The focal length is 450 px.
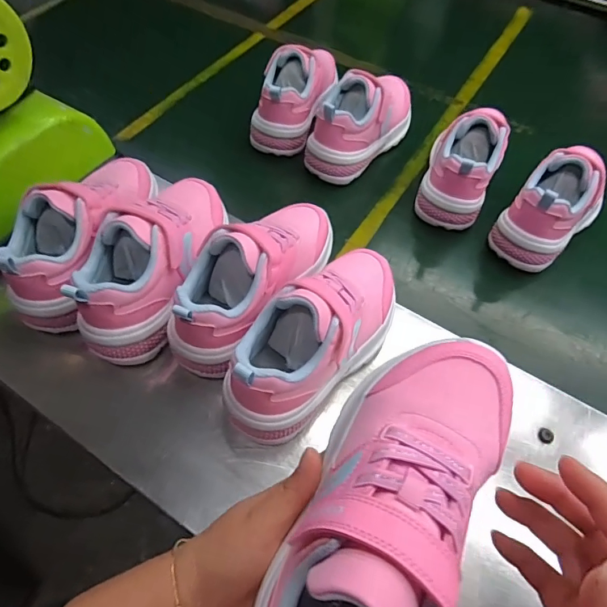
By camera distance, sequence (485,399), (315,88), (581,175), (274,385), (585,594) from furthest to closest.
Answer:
1. (315,88)
2. (581,175)
3. (274,385)
4. (485,399)
5. (585,594)

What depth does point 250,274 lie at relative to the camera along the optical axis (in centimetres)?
35.2

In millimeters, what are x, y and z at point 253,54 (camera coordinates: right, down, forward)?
(-78, -390, 703)

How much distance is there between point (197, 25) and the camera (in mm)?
742

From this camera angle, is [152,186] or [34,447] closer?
[152,186]

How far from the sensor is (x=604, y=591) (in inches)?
6.30

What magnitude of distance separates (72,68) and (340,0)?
2.247 feet

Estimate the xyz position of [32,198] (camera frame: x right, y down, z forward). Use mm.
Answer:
(-225, -87, 373)

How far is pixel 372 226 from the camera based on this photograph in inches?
20.91

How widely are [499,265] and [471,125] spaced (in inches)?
6.43

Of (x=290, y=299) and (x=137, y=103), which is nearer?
(x=290, y=299)

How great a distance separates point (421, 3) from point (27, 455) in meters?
1.314

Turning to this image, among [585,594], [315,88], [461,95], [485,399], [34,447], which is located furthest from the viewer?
[34,447]

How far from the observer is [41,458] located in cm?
100.5

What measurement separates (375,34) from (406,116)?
23.18 inches

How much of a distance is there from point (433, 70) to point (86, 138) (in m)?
0.902

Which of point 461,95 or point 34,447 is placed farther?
point 34,447

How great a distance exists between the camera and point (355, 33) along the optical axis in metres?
1.076

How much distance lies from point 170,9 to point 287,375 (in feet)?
2.294

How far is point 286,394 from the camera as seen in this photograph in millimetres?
319

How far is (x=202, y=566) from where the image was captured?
0.801 feet

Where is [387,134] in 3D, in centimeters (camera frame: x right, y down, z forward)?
(10.8, -21.8, 57.6)

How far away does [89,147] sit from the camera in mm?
472
